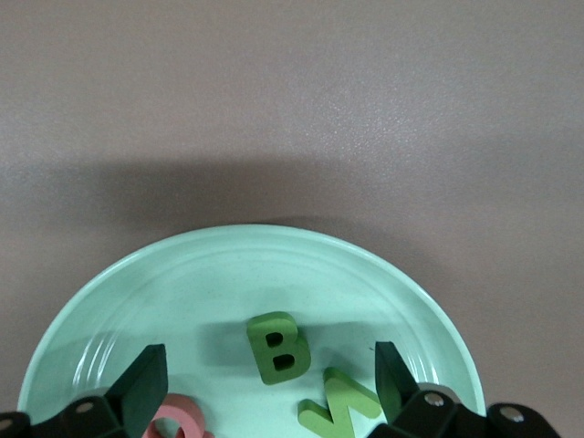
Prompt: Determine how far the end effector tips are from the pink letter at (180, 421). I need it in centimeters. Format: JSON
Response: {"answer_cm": 5.4}

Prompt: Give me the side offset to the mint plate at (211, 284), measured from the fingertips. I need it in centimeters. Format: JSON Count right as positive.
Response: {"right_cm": -2.6}

